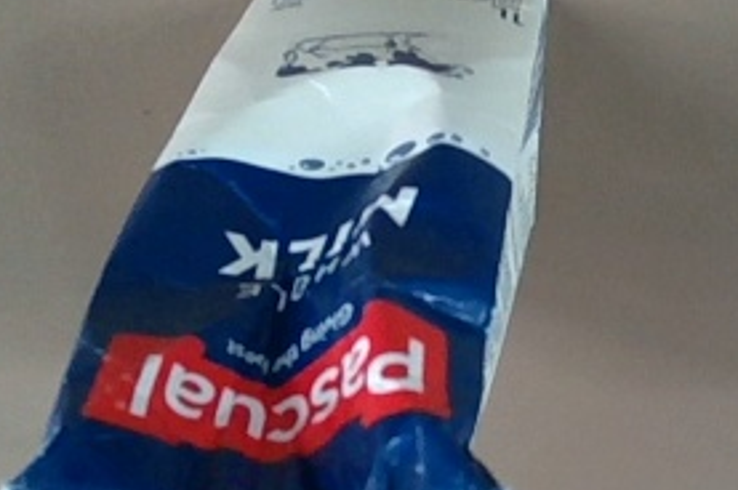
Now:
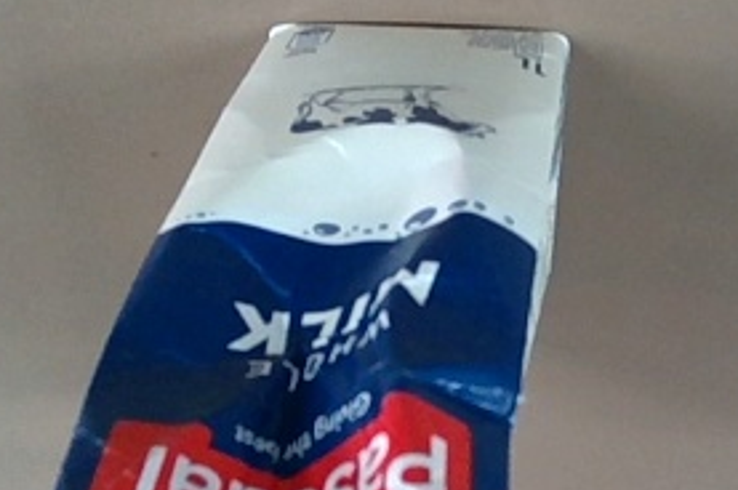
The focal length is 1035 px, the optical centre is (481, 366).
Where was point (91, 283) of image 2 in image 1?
[89, 243]
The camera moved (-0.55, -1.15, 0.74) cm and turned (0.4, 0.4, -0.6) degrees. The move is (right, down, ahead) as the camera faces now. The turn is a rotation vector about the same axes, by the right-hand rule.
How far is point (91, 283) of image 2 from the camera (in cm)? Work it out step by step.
Match in image 1: (89, 243)
Lens distortion: small
Corrected for the turn = (89, 243) rotated by (-0.4, -0.4, 0.6) degrees = (82, 246)
Parallax in y = 246 − 283 = -37 px
Pixels from centre = 246 − 366 = -120 px
Depth = (focal length × move down − pixels from centre × move ahead) ÷ parallax = (1035 × (-1.15) − (-120) × 0.74) ÷ (-37) = (-1190.25 − (-88.8)) ÷ (-37) = -1101.45 ÷ (-37) = 29.8 cm
